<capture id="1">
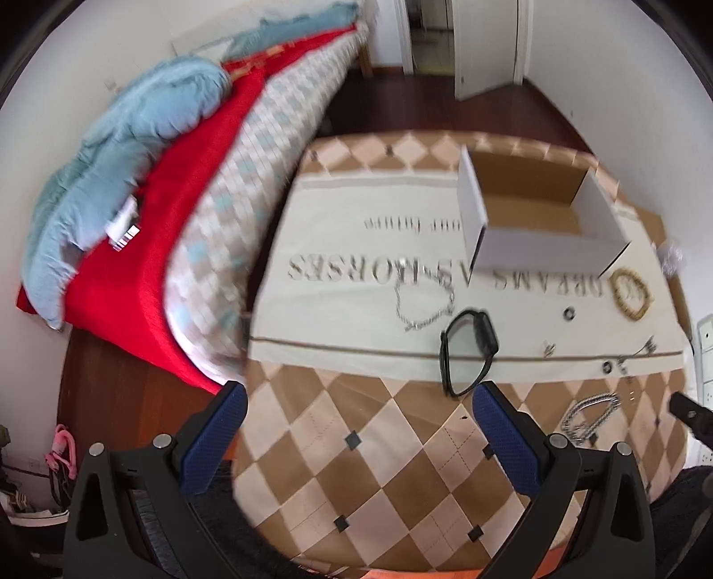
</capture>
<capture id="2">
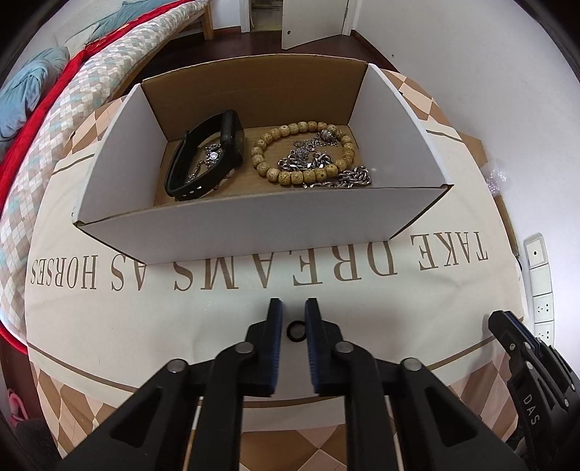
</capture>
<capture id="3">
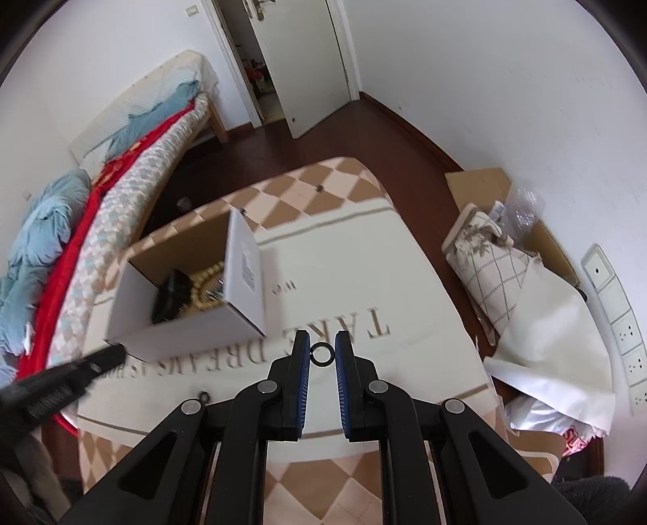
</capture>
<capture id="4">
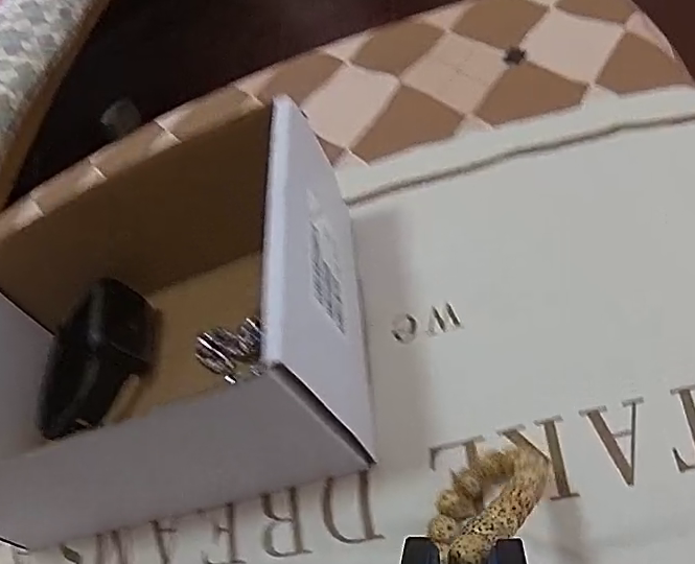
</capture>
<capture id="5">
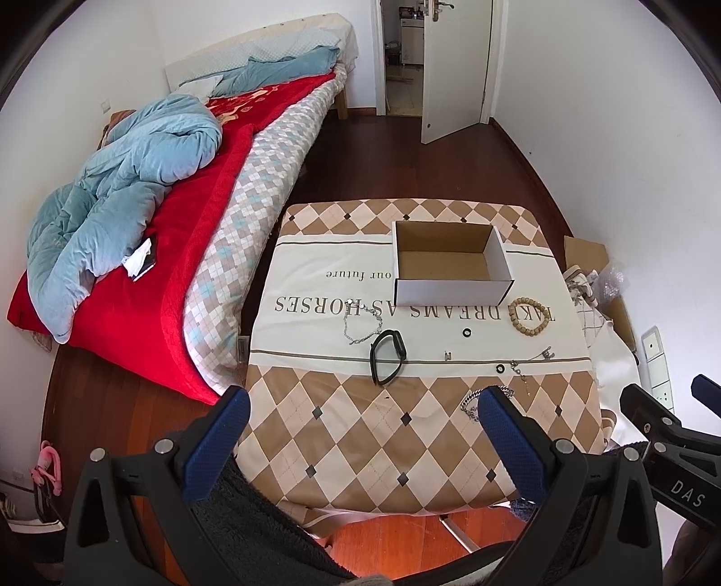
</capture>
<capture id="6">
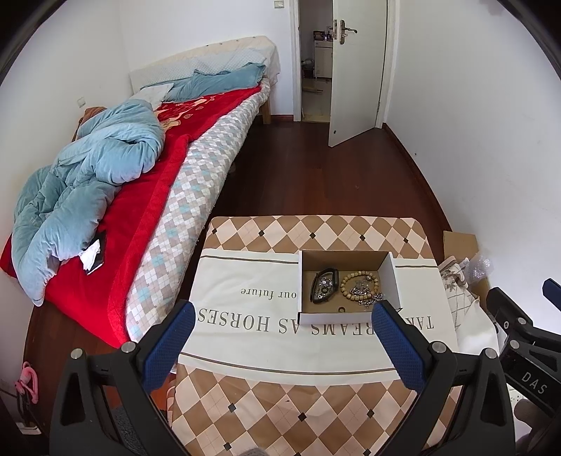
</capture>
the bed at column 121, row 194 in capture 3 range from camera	61.1 cm
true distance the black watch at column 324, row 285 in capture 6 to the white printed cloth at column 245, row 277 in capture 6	16.6 cm
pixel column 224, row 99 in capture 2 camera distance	14.2 cm
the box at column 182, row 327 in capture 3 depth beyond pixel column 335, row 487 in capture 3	4.9 cm
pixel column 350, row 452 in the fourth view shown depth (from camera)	20.5 cm
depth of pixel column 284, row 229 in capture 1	33.9 cm
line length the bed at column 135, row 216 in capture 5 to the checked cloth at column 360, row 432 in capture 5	70.3 cm
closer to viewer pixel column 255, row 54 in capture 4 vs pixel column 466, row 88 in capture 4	pixel column 466, row 88 in capture 4
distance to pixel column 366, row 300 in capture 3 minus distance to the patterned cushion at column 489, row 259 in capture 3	-24.3 cm
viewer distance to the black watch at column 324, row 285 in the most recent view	42.7 cm
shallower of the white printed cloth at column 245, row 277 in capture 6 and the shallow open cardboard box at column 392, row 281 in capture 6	the shallow open cardboard box
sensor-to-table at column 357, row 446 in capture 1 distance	22.1 cm
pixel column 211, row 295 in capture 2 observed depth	13.2 cm
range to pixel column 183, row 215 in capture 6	56.4 cm
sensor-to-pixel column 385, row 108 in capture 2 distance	12.0 cm
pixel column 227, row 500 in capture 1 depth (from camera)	20.7 cm
